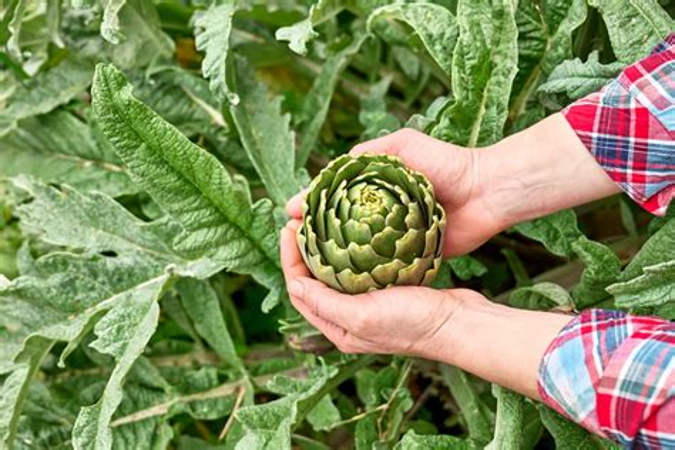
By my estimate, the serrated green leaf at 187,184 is 106.3 cm from the camera.
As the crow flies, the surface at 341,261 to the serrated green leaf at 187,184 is 14.2 cm.
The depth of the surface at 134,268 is 115.2 cm.
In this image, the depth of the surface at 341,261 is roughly 98.6 cm.
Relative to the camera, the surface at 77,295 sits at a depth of 114.2 cm.
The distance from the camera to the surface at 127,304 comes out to 112.4 cm.
